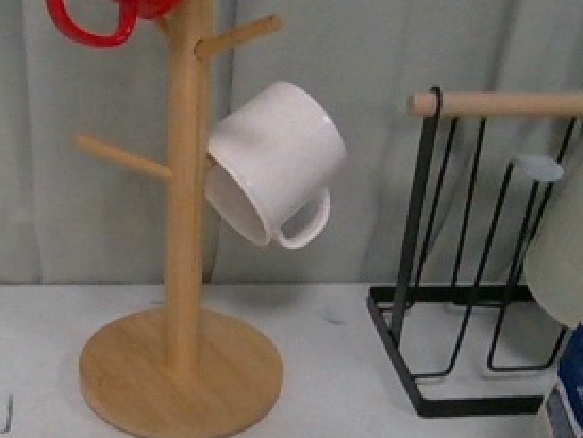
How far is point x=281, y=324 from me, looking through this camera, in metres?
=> 0.589
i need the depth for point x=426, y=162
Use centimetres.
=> 50.1
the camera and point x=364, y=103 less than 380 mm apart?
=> No
